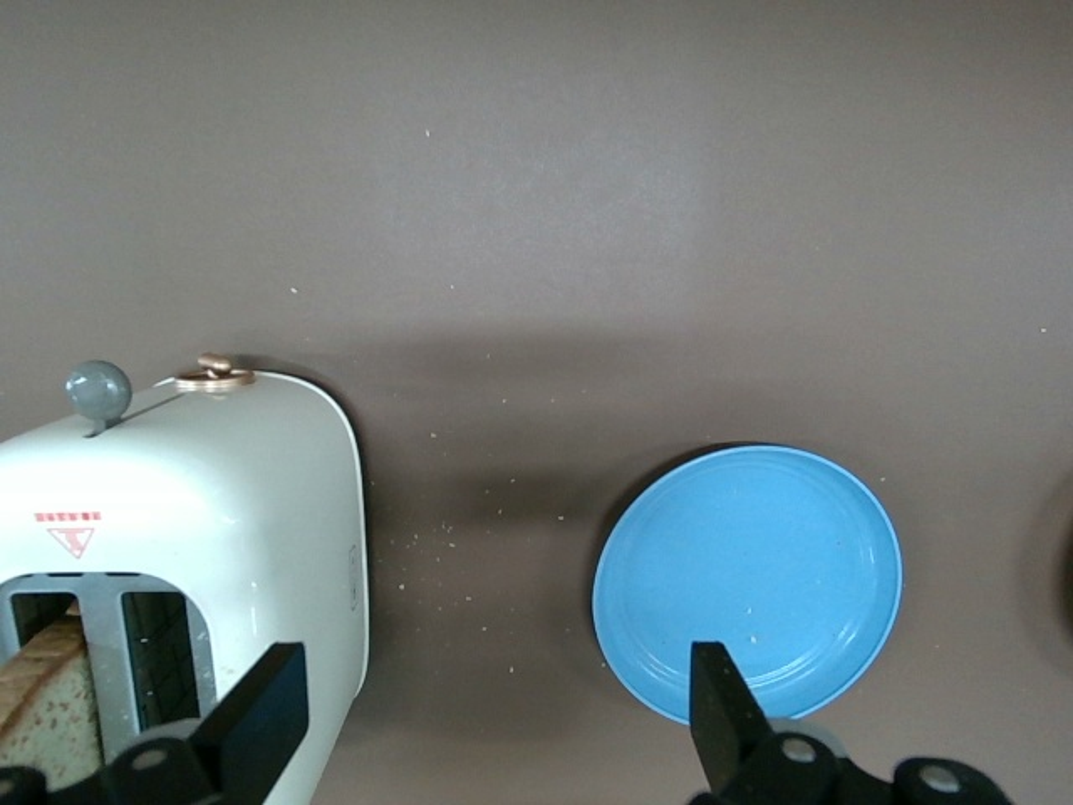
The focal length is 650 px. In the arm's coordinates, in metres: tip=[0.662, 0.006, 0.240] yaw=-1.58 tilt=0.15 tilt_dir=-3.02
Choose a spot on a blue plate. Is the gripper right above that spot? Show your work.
Blue plate: pixel (745, 572)
Where the gripper would land: (516, 414)
Gap right in the image ≈ 0.147 m
Gap up in the image ≈ -0.111 m
Image right, in the arm's axes = (cos(yaw), sin(yaw)) = (cos(-1.58), sin(-1.58)) = (-0.009, -1.000)
Image up, in the arm's axes = (-sin(yaw), cos(yaw)) = (1.000, -0.009)
Move = gap right × image right + gap up × image up = 0.147 × (-0.009, -1.000) + (-0.111) × (1.000, -0.009) = (-0.112, -0.146) m
Target = tip + move = (0.662, 0.006) + (-0.112, -0.146) = (0.550, -0.140) m
Distance to move = √((-0.112)² + (-0.146)²) = 0.184 m
Lined up (within 0.02 m)? 0.184 ≥ 0.02, so no
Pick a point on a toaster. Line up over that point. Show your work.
Toaster: pixel (218, 503)
Where the gripper would land: (516, 414)
Gap right in the image ≈ -0.114 m
Gap up in the image ≈ 0.006 m (measured parallel to the ground, though from here the point appears below the landing spot)
Image right, in the arm's axes = (cos(yaw), sin(yaw)) = (cos(-1.58), sin(-1.58)) = (-0.009, -1.000)
Image up, in the arm's axes = (-sin(yaw), cos(yaw)) = (1.000, -0.009)
Move = gap right × image right + gap up × image up = -0.114 × (-0.009, -1.000) + 0.006 × (1.000, -0.009) = (0.007, 0.114) m
Target = tip + move = (0.662, 0.006) + (0.007, 0.114) = (0.669, 0.120) m
Distance to move = √(0.007² + 0.114²) = 0.114 m
Lined up to begin with (within 0.02 m)? 0.114 ≥ 0.02, so no
